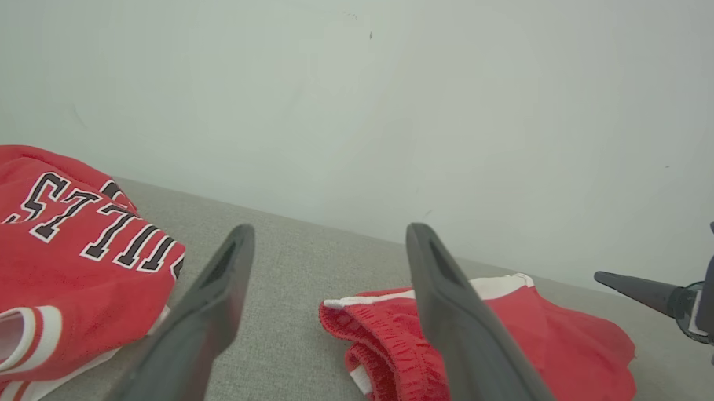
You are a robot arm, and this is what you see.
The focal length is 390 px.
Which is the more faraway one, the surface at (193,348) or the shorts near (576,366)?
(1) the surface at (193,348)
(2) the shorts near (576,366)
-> (2)
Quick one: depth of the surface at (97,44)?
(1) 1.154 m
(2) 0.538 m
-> (2)
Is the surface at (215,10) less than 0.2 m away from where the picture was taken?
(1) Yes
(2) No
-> (2)
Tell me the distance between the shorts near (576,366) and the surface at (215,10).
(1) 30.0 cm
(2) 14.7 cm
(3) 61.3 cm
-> (3)
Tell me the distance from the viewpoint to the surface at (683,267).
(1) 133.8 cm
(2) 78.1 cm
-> (2)
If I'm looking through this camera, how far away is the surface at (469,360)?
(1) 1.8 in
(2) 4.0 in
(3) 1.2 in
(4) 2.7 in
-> (4)
